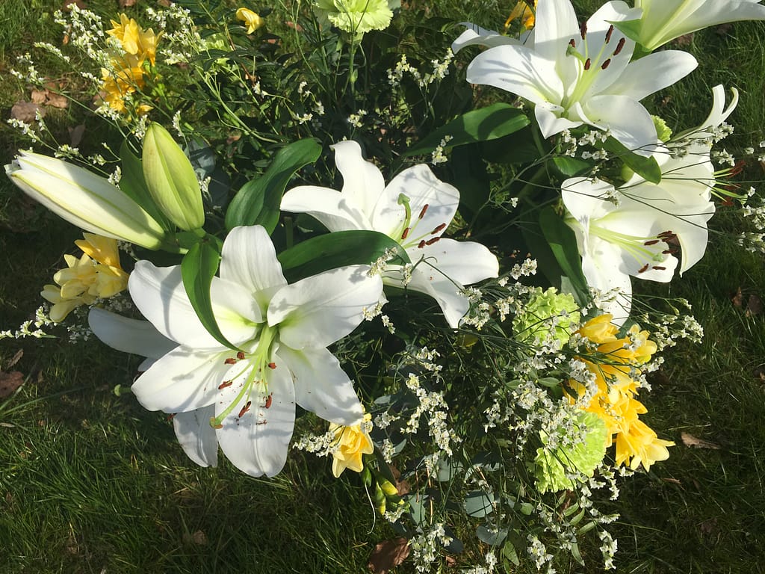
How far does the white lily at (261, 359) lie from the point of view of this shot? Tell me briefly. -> About 54.7cm from the camera.
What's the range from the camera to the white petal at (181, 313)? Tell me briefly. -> 51.8cm.
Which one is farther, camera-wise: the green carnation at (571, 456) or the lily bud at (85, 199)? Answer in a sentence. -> I think the green carnation.
